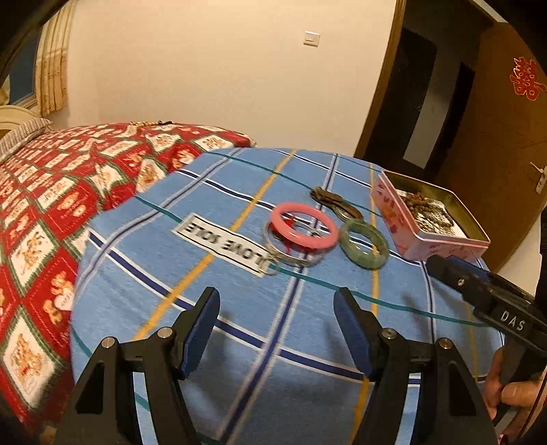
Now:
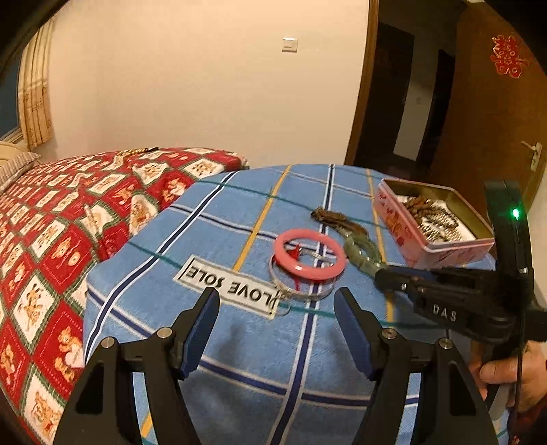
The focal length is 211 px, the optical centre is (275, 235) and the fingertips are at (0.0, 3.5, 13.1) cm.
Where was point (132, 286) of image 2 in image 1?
[132, 233]
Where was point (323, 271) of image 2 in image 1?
[315, 241]
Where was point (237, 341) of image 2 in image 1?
[223, 292]
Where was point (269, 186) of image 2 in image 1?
[273, 164]
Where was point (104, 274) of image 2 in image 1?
[107, 222]
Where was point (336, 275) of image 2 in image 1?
[327, 247]
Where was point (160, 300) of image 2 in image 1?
[157, 247]
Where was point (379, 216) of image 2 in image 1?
[375, 204]
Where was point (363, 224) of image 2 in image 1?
[359, 208]
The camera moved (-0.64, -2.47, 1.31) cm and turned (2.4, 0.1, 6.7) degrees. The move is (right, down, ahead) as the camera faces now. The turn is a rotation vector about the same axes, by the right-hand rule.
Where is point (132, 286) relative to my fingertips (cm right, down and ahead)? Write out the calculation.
Match in image 1: (132, 233)
Lens distortion: too large to triangulate
Estimated depth ~ 15.0 cm
Right of the camera ~ -12.6 cm
Down from the camera ~ 4.5 cm
Offset = (right, down, depth) - fingertips = (-12.6, 4.5, 15.0) - (0.0, 3.5, 13.1) = (-12.6, 1.0, 1.9) cm
Is that point where the fingertips would close? no
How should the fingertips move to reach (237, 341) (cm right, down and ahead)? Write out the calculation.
Match in image 1: (223, 292)
Lens distortion: too large to triangulate
Estimated depth ~ 14.3 cm
Right of the camera ~ -2.9 cm
Down from the camera ~ 7.9 cm
Offset = (right, down, depth) - fingertips = (-2.9, 7.9, 14.3) - (0.0, 3.5, 13.1) = (-2.9, 4.4, 1.2) cm
Is that point where the fingertips would close? no
